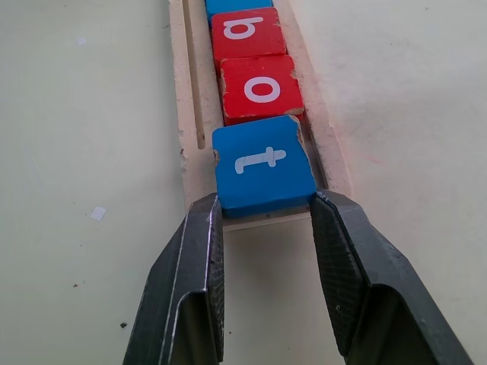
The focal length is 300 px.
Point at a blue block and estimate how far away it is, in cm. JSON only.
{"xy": [264, 175], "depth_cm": 9.7}
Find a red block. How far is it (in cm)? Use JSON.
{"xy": [259, 85], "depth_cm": 11.9}
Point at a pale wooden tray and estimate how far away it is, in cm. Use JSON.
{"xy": [200, 117], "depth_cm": 12.6}
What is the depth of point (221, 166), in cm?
10.0
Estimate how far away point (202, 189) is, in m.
0.111
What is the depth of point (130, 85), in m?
0.143
